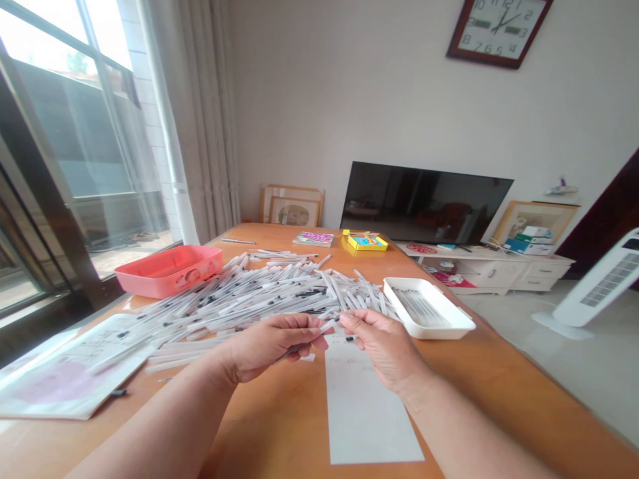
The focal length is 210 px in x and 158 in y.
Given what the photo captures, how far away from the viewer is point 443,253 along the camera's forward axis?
5.916 ft

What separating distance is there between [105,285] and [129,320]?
2.400ft

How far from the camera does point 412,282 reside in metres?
0.555

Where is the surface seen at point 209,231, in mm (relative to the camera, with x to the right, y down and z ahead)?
(-621, -61, 1239)

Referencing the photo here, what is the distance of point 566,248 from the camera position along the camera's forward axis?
219.3cm

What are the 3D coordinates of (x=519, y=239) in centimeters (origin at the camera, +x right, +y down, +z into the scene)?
(202.5, -0.3, 205.4)

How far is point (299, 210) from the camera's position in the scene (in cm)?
183.6

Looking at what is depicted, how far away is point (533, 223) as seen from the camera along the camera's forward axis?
2.244 m

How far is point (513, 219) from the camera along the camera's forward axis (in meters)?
2.156

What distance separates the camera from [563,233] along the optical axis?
7.172ft

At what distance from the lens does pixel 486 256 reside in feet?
6.064

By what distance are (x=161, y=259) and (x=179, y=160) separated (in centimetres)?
70.6

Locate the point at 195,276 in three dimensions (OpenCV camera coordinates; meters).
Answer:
(-0.300, 0.120, 0.528)

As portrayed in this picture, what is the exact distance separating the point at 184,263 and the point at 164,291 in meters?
0.188

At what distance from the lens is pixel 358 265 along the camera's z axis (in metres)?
0.739

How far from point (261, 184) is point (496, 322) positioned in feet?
8.078
